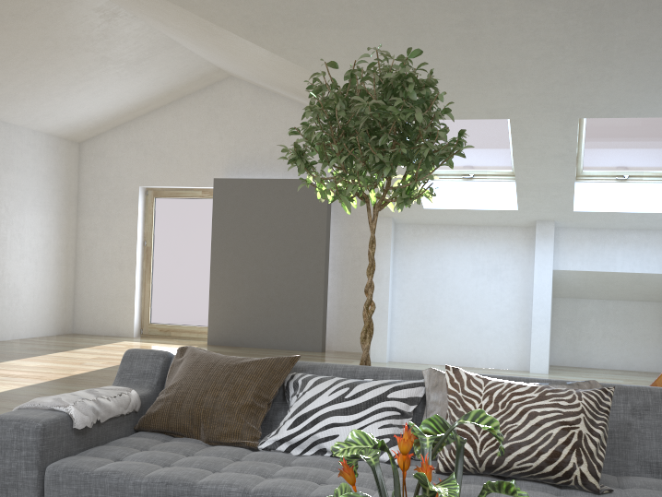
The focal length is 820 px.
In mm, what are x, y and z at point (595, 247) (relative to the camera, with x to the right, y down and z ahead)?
(2966, -8, 9157)

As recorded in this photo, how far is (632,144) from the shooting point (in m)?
8.20

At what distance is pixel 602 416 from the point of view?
2.57 metres

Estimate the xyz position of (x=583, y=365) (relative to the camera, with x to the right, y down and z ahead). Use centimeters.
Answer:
(309, 144, 994)

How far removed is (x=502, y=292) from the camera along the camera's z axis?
9.42 metres

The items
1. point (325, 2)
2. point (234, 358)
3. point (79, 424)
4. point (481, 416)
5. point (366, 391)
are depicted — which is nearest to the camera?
point (481, 416)

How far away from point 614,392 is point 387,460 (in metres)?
0.85

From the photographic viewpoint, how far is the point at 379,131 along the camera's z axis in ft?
11.0

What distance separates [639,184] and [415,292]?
277 centimetres

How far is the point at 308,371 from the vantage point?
317 centimetres

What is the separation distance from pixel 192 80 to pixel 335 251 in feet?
9.80

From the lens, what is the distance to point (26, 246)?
35.6ft

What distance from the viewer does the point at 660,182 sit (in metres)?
8.62

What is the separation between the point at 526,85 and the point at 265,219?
188 inches

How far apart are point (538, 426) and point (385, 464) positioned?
53cm

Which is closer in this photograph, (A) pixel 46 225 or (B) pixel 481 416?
(B) pixel 481 416

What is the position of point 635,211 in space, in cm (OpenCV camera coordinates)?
(324, -39, 869)

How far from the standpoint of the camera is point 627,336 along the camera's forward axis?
9.81 meters

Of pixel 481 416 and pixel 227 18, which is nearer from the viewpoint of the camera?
pixel 481 416

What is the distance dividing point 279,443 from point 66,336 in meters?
9.34

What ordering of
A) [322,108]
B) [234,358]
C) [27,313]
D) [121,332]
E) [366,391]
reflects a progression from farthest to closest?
1. [121,332]
2. [27,313]
3. [322,108]
4. [234,358]
5. [366,391]

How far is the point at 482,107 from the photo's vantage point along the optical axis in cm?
729

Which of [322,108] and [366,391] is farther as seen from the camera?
[322,108]
